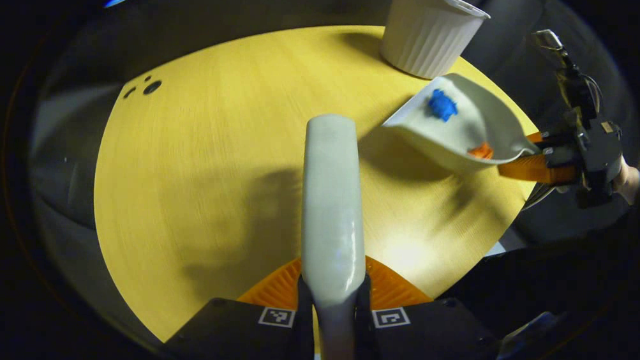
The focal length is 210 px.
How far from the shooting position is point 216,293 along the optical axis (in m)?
0.158

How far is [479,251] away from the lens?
0.616ft

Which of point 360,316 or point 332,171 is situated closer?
point 360,316

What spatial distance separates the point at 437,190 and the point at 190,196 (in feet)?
0.951

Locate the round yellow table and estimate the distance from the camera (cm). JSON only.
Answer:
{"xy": [198, 163], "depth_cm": 21.3}

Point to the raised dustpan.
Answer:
(459, 135)

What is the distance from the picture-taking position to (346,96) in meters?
0.270

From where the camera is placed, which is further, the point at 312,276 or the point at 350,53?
the point at 350,53

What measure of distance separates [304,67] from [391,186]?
256mm

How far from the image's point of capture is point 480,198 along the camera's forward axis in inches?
8.59

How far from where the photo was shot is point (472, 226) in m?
0.202

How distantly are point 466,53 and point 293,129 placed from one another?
78.1cm

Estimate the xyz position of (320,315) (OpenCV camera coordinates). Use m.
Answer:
(-0.001, 0.092, 0.097)

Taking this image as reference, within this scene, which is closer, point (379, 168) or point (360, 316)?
point (360, 316)

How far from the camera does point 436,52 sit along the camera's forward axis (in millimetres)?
248

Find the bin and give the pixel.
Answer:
(431, 32)

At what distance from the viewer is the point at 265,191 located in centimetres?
20.7

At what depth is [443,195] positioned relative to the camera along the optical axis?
0.218 meters

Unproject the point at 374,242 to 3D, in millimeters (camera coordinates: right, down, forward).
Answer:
(55, 73, 194)

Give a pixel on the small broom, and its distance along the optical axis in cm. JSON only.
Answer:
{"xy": [332, 195], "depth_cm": 12.4}

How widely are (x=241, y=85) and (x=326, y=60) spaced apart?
6.28 inches
